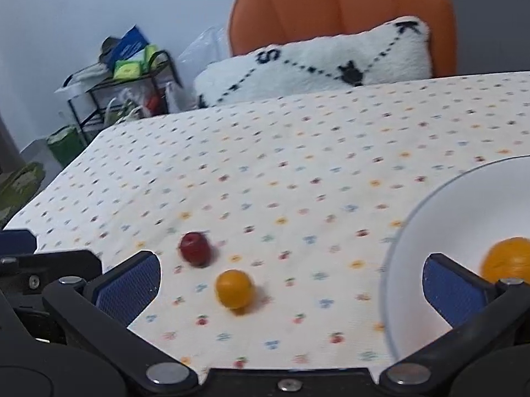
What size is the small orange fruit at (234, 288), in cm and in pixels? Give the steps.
Physical size ≈ 2.4 cm
Edge pixels: (216, 296), (252, 282)
Size in the image = sqrt((252 - 216)^2 + (296 - 282)^2) = 39 px
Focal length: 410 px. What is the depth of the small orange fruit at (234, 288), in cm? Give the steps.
Depth = focal length * physical size / size in the image = 410 * 2.4 / 39 = 25.2 cm
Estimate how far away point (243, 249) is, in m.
0.300
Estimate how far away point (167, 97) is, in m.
1.982
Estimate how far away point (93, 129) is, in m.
2.154
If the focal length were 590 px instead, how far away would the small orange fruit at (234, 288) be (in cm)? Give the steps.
Depth = focal length * physical size / size in the image = 590 * 2.4 / 39 = 36.3 cm
